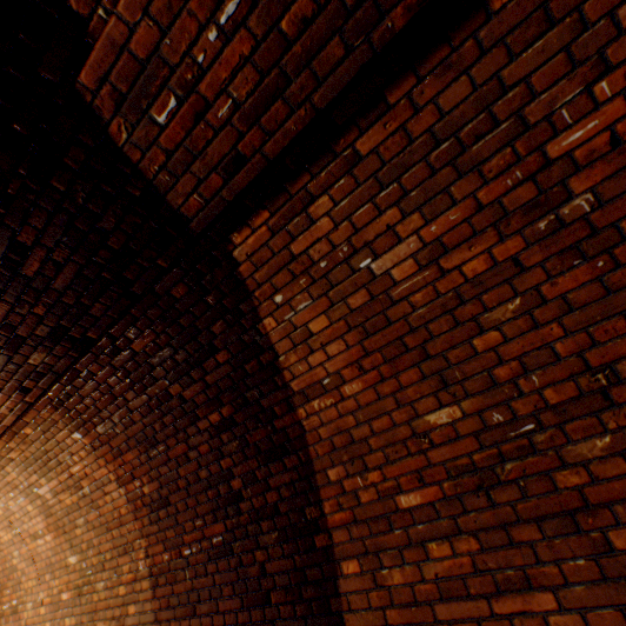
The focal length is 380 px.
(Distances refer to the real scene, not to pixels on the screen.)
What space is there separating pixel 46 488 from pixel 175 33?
16.7 ft

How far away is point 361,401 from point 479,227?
122 cm

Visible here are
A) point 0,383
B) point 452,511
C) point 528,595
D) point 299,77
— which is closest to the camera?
point 299,77

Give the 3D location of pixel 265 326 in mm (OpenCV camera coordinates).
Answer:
(-330, 96, 2537)

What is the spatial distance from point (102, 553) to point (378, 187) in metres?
4.83

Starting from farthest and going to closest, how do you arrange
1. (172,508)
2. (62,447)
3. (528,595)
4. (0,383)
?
(62,447) → (172,508) → (0,383) → (528,595)

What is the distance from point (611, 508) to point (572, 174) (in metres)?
1.52

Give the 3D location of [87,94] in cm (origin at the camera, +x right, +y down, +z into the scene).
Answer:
(-96, -92, 156)

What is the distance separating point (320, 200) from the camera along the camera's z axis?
6.79 ft

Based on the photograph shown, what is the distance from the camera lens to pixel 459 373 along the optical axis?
2149mm

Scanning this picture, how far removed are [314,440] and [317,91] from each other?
209 cm

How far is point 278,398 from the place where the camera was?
270cm

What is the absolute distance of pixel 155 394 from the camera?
3.11 meters

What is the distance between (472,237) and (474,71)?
0.72m

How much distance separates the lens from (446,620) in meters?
2.01

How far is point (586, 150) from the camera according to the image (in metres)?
1.73

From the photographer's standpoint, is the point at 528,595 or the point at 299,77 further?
the point at 528,595

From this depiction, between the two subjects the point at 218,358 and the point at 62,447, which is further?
the point at 62,447

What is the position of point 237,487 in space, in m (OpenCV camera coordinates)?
(-0.63, 1.44, 3.01)

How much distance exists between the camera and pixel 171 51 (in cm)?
149

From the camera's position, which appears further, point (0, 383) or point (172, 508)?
point (172, 508)

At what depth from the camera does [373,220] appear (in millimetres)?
2074

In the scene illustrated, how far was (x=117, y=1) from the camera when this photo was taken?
1.45 m
